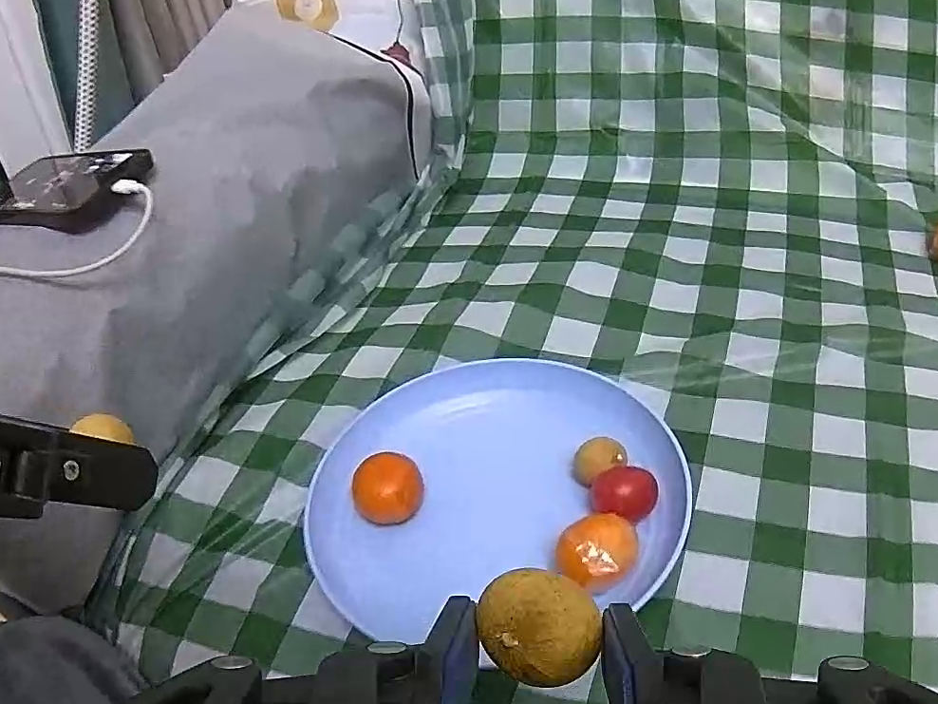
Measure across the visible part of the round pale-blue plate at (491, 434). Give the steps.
Physical span: about 20.0 cm
Edge pixels: (304, 525), (688, 463)
Span in the image = sqrt((688 - 304)^2 + (525 - 463)^2) = 389 px
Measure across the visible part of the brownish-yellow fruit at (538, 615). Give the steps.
Physical span: about 2.4 cm
Edge pixels: (538, 569), (538, 686)
Span in the image = 686 - 569 = 117 px
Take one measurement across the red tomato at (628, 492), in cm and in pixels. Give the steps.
Physical span: about 3.3 cm
Edge pixels: (593, 482), (656, 500)
Span in the image = sqrt((656 - 593)^2 + (500 - 482)^2) = 66 px
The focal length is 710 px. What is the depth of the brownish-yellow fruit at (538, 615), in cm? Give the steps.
Distance from the camera = focal length * physical span / span in the image = 710 * 2.4 / 117 = 14.6 cm
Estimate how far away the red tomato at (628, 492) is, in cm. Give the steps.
Distance from the camera = focal length * physical span / span in the image = 710 * 3.3 / 66 = 35.5 cm
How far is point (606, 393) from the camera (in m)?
0.405
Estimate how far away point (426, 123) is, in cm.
58.9
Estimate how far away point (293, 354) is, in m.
0.481
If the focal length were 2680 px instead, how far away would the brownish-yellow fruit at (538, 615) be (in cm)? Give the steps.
Distance from the camera = focal length * physical span / span in the image = 2680 * 2.4 / 117 = 55.0 cm
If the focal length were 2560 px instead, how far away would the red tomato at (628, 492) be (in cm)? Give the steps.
Distance from the camera = focal length * physical span / span in the image = 2560 * 3.3 / 66 = 128.0 cm
